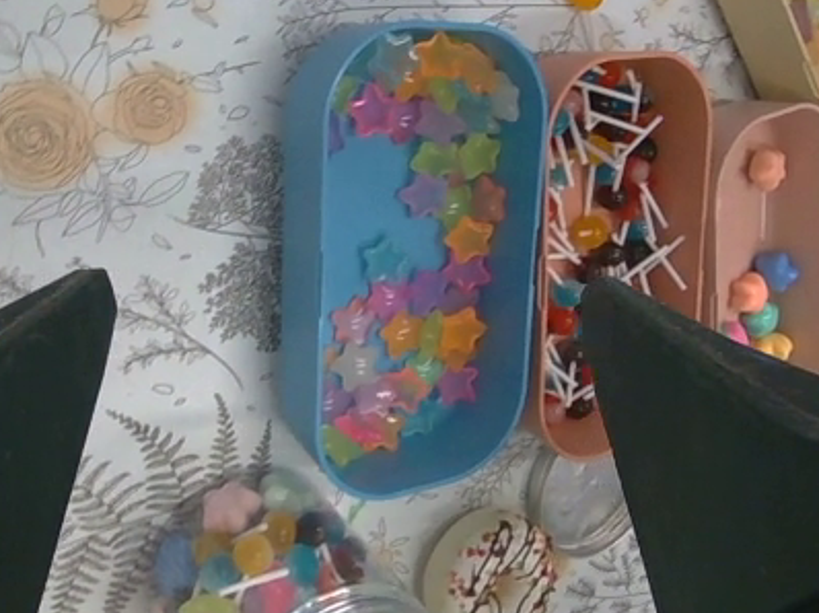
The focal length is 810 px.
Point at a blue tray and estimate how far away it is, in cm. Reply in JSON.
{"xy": [342, 206], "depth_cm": 33.4}
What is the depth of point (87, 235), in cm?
29.2
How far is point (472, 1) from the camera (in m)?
0.35
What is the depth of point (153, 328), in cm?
31.0
